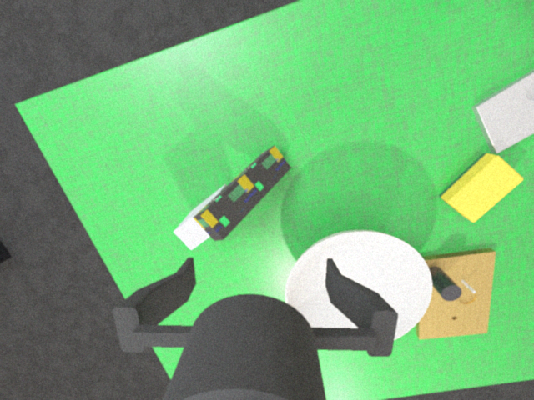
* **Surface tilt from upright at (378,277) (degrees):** 45 deg
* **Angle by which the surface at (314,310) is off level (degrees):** 54 deg
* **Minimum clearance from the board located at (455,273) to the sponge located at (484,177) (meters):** 0.075 m
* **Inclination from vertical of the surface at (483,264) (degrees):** 90 deg
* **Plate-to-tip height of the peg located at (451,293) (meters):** 0.054 m
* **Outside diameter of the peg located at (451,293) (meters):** 0.032 m
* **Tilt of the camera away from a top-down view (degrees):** 20 deg
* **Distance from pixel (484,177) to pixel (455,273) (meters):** 0.189 m
